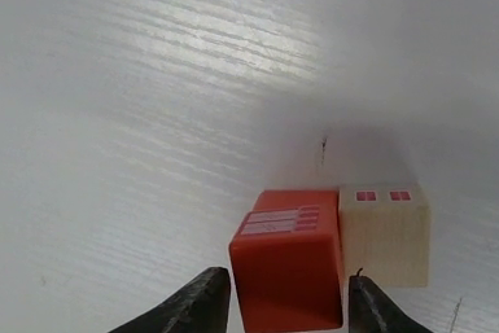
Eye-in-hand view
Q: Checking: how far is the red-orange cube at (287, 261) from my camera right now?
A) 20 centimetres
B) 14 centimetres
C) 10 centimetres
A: B)
